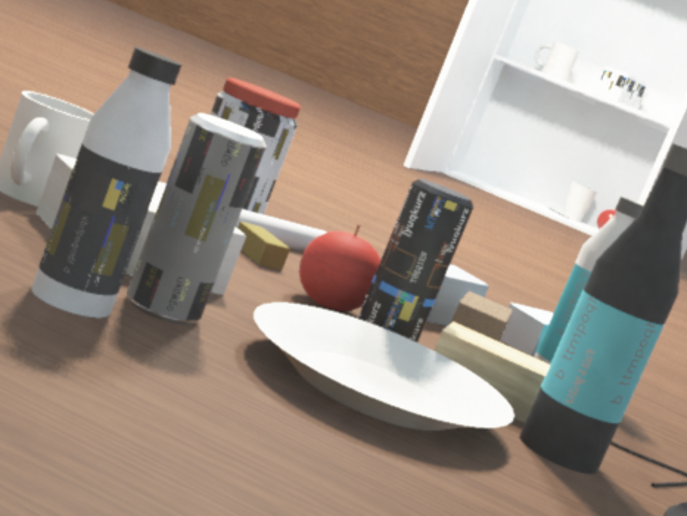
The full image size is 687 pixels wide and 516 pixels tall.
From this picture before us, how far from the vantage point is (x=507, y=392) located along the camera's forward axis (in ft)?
2.852

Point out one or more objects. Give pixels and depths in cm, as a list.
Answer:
- mug (39, 145): 92.6 cm
- can (416, 258): 90.7 cm
- plate (381, 370): 83.9 cm
- box (263, 246): 104.0 cm

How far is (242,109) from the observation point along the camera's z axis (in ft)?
3.813

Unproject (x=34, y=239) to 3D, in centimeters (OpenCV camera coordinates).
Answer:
(-22.3, -1.3, 83.9)

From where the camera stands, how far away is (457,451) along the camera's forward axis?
2.416 feet

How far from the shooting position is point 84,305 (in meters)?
0.711

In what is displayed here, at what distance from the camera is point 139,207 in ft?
2.325

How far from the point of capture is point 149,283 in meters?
0.760

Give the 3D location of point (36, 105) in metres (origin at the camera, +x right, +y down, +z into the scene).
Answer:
(-0.244, -0.121, 0.923)

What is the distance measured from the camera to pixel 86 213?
698 millimetres

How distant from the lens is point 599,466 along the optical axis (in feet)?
2.657
